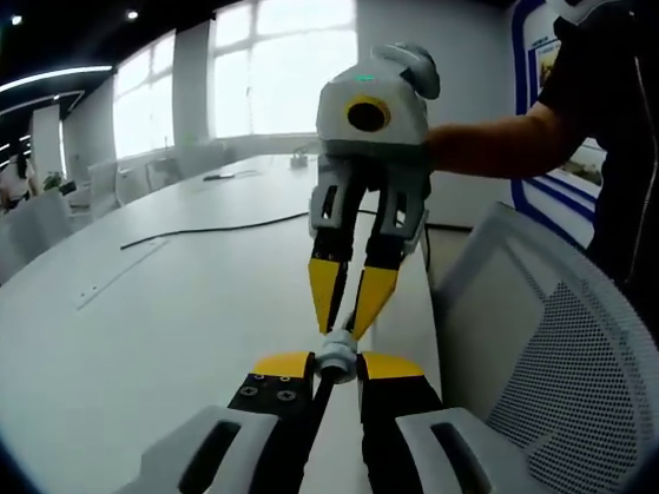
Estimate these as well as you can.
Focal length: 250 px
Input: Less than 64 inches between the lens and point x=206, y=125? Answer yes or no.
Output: no
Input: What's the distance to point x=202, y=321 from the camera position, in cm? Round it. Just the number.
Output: 30
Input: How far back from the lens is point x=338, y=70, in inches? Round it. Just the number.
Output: 77
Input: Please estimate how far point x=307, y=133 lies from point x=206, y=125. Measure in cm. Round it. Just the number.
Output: 131
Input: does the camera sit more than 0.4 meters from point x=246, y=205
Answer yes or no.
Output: yes
